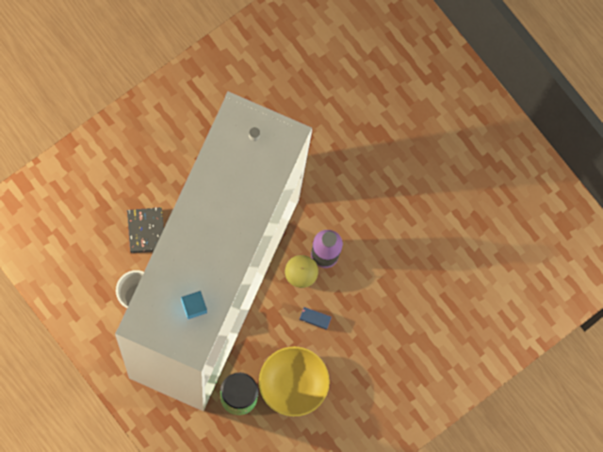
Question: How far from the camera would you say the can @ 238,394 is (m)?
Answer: 3.89

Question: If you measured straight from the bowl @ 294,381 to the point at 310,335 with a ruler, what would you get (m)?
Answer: 0.10

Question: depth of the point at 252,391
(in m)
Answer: 3.90

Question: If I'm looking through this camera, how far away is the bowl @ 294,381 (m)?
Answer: 4.01

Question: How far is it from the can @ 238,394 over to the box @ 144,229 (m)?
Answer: 0.41

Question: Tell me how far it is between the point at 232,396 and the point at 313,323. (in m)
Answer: 0.25

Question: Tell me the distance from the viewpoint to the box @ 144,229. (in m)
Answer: 4.04

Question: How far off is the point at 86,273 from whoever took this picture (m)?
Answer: 4.04

